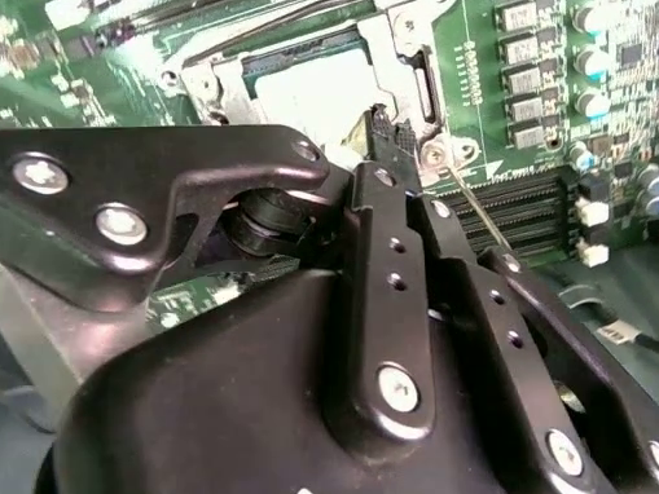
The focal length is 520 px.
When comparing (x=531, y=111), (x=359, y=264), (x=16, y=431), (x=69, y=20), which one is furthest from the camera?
(x=16, y=431)

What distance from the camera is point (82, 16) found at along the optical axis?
15.2cm

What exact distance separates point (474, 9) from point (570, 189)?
0.236ft

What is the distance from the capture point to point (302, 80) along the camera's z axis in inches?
6.74

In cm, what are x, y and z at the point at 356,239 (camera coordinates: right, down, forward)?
(0.5, -0.1, 9.9)

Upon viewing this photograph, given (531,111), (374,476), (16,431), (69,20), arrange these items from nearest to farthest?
(374,476) < (69,20) < (531,111) < (16,431)

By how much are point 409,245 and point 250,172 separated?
3.5 centimetres

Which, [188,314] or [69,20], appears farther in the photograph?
[188,314]

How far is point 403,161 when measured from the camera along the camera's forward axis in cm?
15.0

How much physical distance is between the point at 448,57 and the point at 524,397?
0.423 feet

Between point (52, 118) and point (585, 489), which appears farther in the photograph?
point (52, 118)

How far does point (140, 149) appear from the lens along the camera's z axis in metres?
0.091

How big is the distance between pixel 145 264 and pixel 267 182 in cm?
4.2

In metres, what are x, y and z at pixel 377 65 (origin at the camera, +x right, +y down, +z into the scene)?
(0.016, -0.059, 0.168)

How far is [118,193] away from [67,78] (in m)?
0.126

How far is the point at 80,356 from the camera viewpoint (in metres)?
0.069

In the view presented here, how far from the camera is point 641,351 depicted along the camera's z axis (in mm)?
178

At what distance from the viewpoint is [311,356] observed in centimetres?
7.6

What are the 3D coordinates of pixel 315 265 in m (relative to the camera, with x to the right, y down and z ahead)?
(-0.003, 0.004, 0.122)

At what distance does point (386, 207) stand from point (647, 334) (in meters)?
0.129

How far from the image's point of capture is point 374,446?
0.211 ft

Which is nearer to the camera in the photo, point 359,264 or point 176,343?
point 176,343

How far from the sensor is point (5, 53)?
0.175 m
